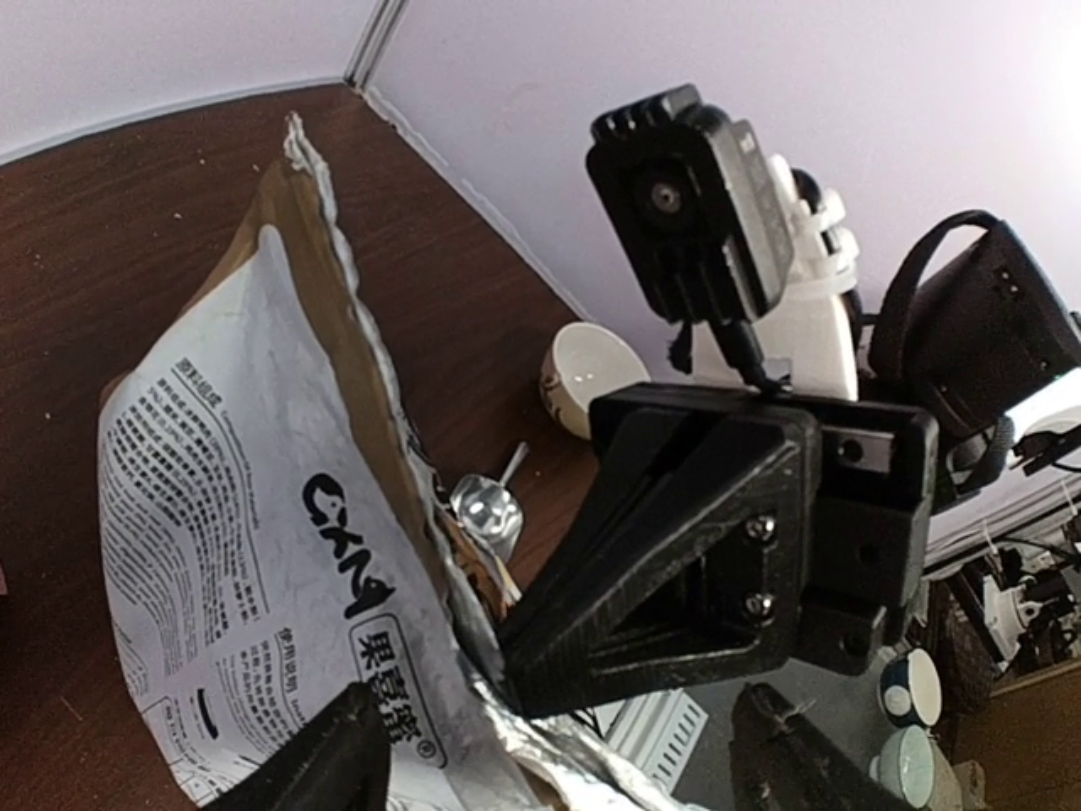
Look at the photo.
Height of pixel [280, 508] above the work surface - 229 millimeters
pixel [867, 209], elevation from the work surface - 311 millimeters
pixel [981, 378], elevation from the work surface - 360 millimeters
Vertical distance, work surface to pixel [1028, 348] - 379 millimeters
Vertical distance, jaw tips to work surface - 294 millimeters
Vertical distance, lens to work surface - 384 millimeters
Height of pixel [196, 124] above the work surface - 0 millimeters
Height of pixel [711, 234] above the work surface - 341 millimeters
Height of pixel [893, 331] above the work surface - 341 millimeters
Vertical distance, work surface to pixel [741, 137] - 359 millimeters
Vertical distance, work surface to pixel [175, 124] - 0 millimeters
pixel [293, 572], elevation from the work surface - 230 millimeters
